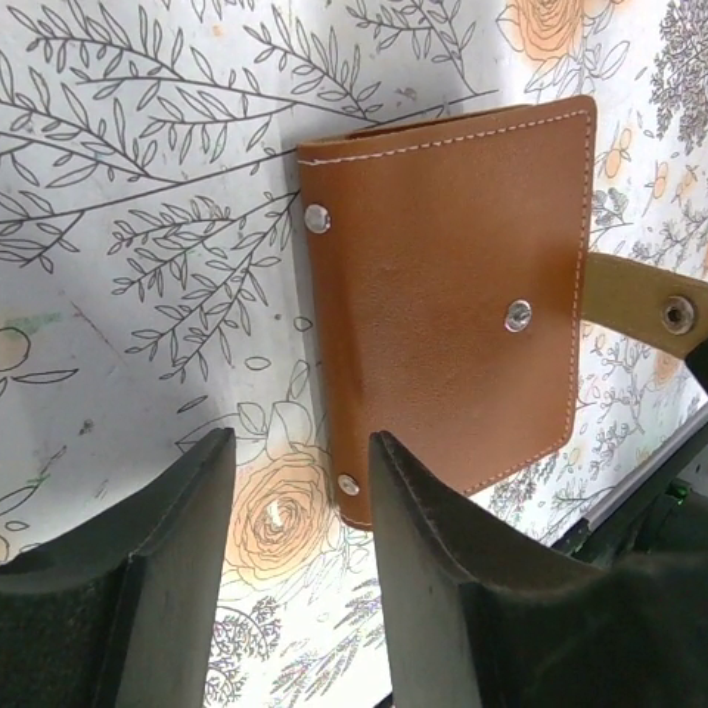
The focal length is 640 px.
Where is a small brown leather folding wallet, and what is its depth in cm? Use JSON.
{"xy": [444, 199], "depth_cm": 14.7}
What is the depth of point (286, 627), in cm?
18.8
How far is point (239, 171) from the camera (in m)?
0.13
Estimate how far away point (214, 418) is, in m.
0.15
